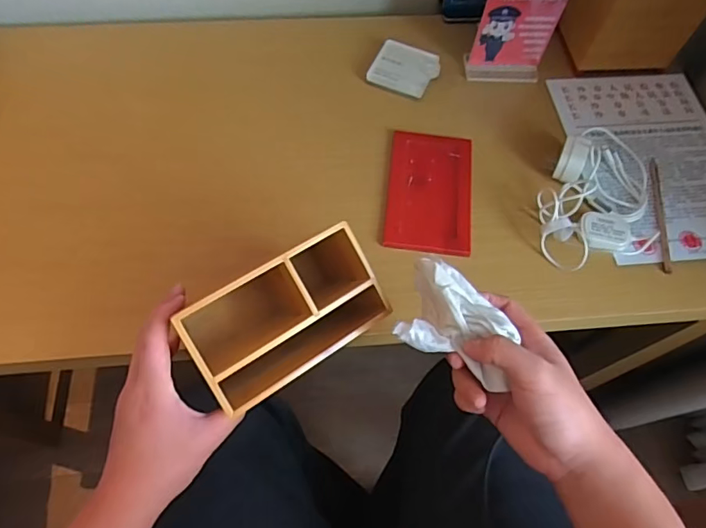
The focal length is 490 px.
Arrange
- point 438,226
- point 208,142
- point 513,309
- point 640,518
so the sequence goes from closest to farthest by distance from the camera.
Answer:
point 640,518 < point 513,309 < point 438,226 < point 208,142

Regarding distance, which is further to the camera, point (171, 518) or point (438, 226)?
point (438, 226)

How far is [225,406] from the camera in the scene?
1.217ft

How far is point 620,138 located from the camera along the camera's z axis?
2.077 feet

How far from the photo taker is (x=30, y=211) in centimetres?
57.7

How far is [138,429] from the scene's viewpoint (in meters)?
0.356

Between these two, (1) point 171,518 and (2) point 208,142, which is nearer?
(1) point 171,518

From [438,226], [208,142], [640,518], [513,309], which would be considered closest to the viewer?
[640,518]

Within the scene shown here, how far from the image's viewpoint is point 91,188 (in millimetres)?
602

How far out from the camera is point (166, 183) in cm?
62.0

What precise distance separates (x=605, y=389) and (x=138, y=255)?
2.769 ft

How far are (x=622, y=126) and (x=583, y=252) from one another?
0.747ft

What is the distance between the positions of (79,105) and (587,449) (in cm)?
68.5

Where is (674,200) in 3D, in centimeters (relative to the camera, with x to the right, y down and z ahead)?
(39.3, -7.7, 60.3)

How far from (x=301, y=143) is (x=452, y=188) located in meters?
0.205

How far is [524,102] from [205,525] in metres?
0.610

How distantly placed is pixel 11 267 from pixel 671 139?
80.8cm

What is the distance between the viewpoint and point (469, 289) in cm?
38.4

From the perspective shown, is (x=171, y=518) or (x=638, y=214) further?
(x=638, y=214)

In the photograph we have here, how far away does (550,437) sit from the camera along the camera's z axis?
0.336 metres

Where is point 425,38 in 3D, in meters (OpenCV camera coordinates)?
(0.102, -0.319, 0.698)

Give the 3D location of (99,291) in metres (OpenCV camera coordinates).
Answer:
(-0.282, 0.030, 0.549)

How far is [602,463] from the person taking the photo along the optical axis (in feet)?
1.066
